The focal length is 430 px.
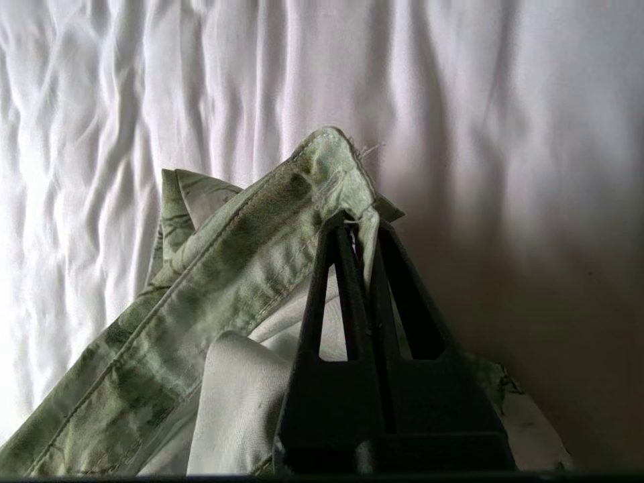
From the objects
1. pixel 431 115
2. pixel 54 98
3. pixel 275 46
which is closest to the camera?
pixel 431 115

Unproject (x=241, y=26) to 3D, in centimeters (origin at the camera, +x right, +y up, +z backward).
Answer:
(-4.8, 12.9, -25.8)

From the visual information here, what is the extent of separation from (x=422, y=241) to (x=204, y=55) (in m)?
0.182

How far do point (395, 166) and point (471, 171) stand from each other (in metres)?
0.038

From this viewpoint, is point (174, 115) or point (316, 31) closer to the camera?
point (316, 31)

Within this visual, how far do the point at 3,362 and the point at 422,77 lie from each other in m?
0.547

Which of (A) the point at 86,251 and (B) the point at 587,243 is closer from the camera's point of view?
(B) the point at 587,243

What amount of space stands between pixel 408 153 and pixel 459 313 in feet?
0.275

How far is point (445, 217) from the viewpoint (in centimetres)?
21.2

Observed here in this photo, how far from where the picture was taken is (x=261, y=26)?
0.251 m

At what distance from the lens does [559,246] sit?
0.612 feet

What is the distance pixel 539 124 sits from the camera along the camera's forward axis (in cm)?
18.4

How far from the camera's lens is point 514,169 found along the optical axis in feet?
0.631

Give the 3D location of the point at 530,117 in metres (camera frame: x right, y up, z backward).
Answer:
(0.090, 0.054, -0.185)

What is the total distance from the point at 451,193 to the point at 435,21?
81mm

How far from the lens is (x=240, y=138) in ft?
0.889

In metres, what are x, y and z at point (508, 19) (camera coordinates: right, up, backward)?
(0.080, 0.095, -0.183)

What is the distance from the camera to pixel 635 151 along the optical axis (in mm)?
167

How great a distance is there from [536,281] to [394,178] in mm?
83

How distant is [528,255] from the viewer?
19.4 cm

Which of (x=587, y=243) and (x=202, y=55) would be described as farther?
(x=202, y=55)

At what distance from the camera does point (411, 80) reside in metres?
0.211

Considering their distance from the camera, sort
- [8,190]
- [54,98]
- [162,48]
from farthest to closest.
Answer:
[8,190] → [54,98] → [162,48]
